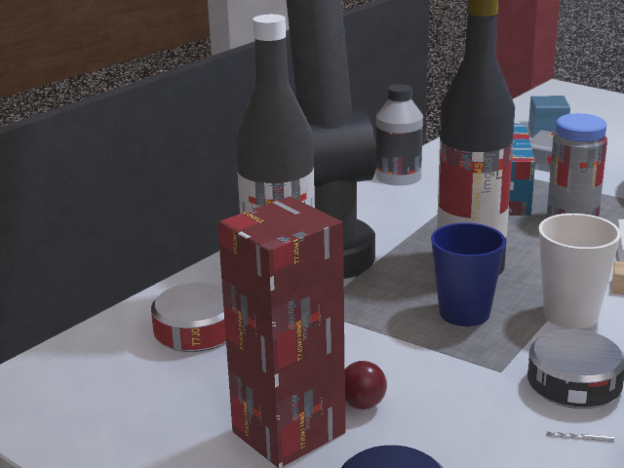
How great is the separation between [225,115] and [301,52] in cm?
46.4

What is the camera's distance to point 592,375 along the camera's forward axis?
91.2 centimetres

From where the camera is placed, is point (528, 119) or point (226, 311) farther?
point (528, 119)

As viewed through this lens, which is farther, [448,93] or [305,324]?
[448,93]

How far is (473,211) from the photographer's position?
3.607 feet

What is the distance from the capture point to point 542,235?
101.9 cm

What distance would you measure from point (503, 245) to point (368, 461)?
303 mm

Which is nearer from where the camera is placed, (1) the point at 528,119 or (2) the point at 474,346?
(2) the point at 474,346

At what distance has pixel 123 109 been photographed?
138.6 cm

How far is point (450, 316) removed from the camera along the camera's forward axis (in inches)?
41.50

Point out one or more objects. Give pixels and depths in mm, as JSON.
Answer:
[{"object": "can", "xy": [189, 317], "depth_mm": 1016}, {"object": "cup", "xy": [466, 273], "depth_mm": 1018}]

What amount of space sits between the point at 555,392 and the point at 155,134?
72.6cm

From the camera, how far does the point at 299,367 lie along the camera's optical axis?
837 millimetres

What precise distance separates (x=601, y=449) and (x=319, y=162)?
1.331 feet

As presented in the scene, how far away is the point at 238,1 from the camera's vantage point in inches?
165.46

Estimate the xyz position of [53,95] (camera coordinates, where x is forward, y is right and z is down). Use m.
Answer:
(4.344, -1.070, -0.574)

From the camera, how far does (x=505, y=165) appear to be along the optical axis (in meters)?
1.09

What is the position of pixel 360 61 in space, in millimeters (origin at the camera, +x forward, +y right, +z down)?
(1757, 81, -288)
